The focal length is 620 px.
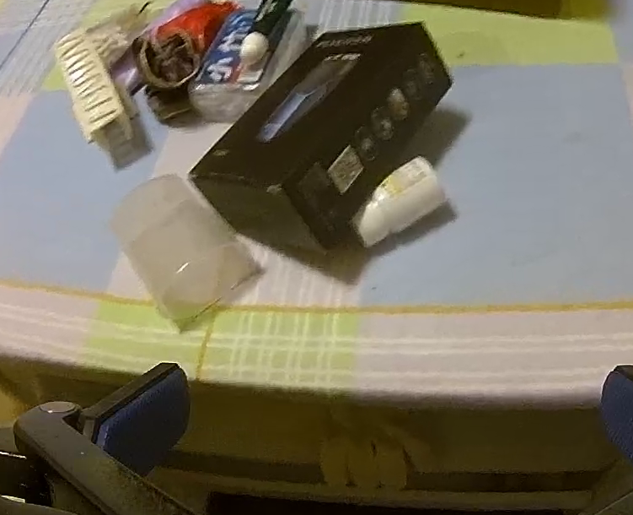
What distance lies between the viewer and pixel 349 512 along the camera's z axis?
2.523 feet

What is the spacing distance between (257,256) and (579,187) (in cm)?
17.6

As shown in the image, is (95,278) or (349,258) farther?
(95,278)

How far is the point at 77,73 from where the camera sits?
385 millimetres

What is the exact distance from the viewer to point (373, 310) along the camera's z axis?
0.30 m

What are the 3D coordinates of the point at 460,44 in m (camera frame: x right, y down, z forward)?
(0.094, -0.141, 0.393)

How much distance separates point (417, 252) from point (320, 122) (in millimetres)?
82

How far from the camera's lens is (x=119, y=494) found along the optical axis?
0.07 meters

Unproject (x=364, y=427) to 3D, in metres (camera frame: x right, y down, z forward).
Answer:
(0.046, 0.173, 0.623)

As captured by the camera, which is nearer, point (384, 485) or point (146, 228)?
point (146, 228)

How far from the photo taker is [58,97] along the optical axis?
45.9 centimetres

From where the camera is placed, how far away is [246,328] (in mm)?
312

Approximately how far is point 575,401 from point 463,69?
0.22 metres

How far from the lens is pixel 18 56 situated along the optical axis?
1.678 feet

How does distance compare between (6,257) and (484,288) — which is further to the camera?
(6,257)

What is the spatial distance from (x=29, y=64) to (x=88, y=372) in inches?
12.49

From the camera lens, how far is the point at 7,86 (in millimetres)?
489
